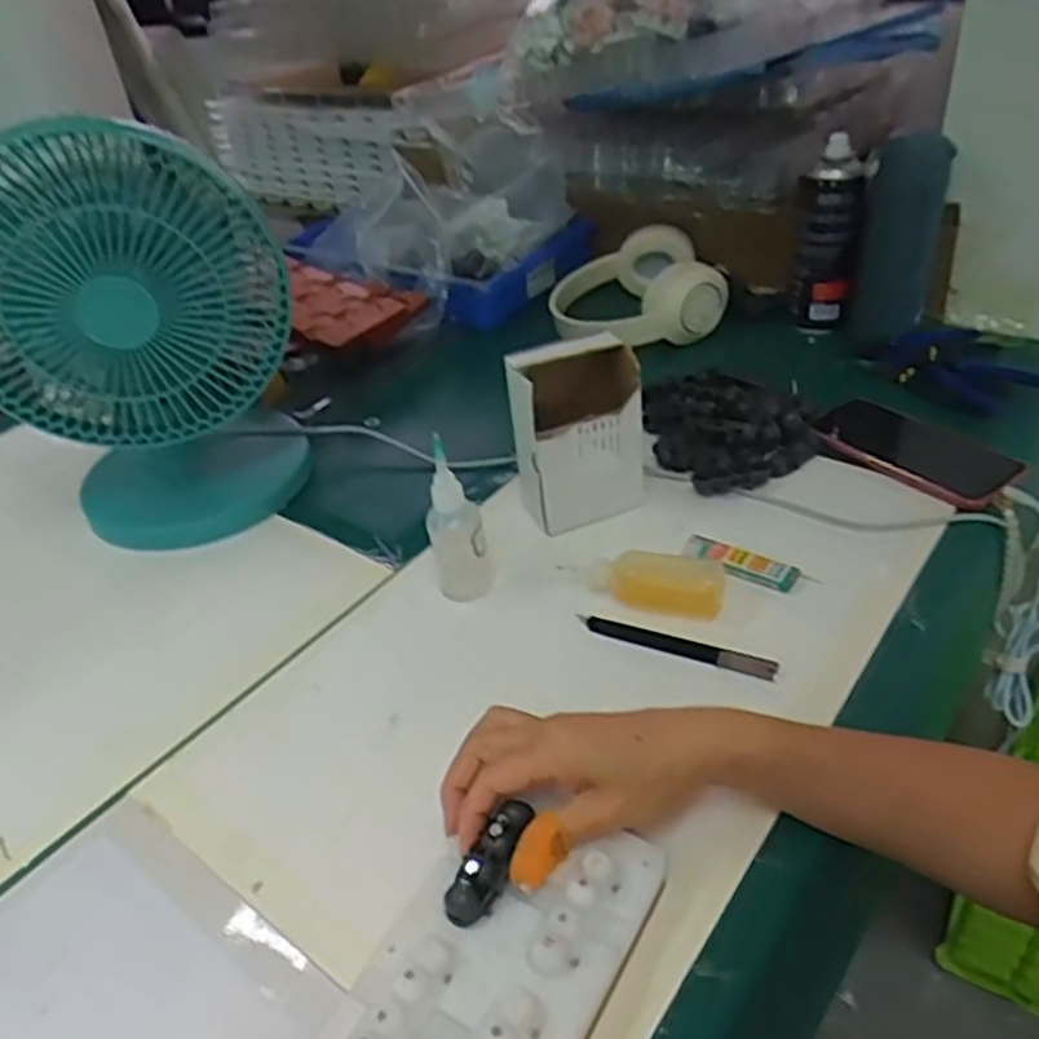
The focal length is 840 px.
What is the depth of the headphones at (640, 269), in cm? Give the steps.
Opposite edges: (550, 292), (728, 291)
Physical span ~ 19.9 cm
Apparent span = sqrt((728 - 550)**2 + (292 - 291)**2) = 178 px
Depth = focal length * physical span / apparent span = 840 * 19.9 / 178 = 93.9 cm
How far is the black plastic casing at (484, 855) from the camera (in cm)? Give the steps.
Opposite edges: (520, 799), (457, 926)
Physical span ~ 6.9 cm
Apparent span = sqrt((520 - 457)**2 + (926 - 799)**2) = 142 px
Depth = focal length * physical span / apparent span = 840 * 6.9 / 142 = 40.8 cm
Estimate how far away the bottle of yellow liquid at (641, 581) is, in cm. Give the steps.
Opposite edges: (556, 566), (724, 591)
Physical span ~ 11.9 cm
Apparent span = sqrt((724 - 556)**2 + (591 - 566)**2) = 170 px
Depth = focal length * physical span / apparent span = 840 * 11.9 / 170 = 58.8 cm
